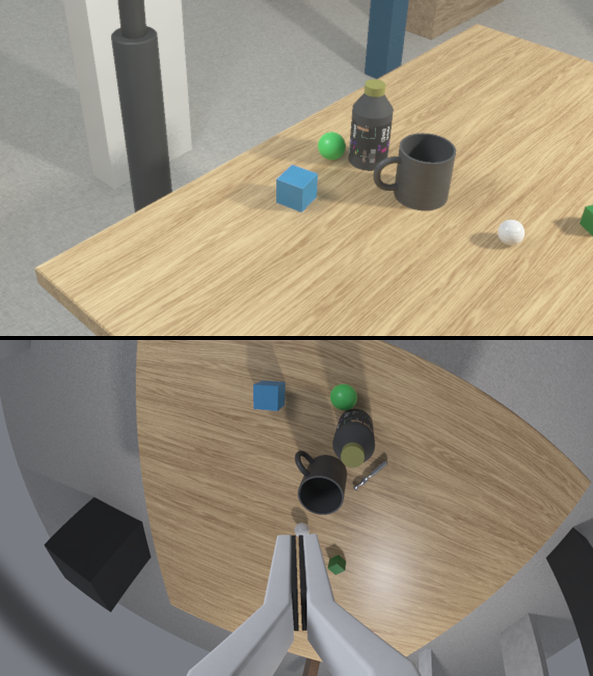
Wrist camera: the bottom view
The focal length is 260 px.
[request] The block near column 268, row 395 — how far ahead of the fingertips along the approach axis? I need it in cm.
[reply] roughly 35.2 cm
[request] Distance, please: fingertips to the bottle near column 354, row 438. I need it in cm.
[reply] roughly 27.1 cm
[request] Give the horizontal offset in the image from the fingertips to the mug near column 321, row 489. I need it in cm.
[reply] right 5.7 cm
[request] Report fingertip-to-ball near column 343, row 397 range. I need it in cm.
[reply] roughly 33.3 cm
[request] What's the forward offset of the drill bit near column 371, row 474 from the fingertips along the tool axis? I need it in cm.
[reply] roughly 36.1 cm
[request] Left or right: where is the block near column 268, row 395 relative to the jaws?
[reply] left
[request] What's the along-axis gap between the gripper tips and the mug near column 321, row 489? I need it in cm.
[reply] roughly 39.7 cm
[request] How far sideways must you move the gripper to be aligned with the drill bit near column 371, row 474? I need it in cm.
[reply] right 14.3 cm
